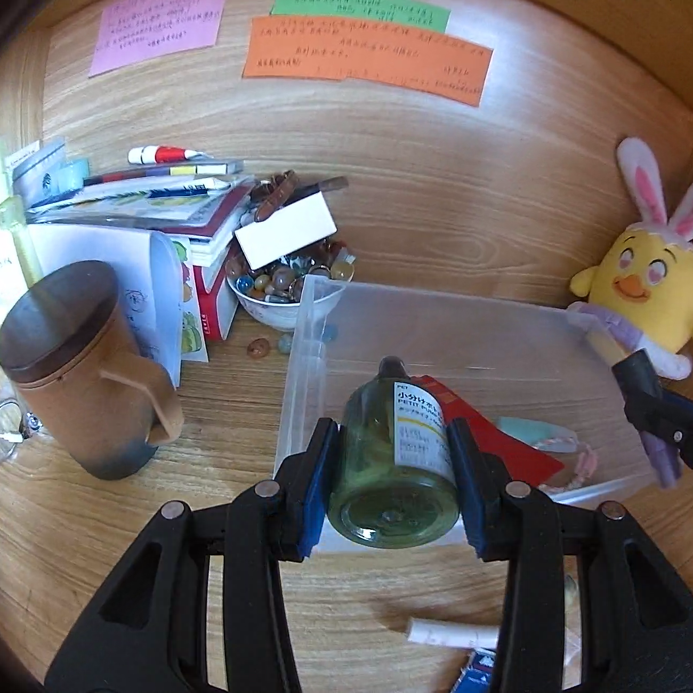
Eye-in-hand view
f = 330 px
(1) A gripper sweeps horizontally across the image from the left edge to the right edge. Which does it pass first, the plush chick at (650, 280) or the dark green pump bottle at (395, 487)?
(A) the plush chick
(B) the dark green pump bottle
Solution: (B) the dark green pump bottle
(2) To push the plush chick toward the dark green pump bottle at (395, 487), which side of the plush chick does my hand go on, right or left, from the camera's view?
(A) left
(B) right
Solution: (B) right
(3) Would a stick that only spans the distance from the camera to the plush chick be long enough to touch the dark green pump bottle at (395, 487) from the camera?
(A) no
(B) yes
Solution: (B) yes
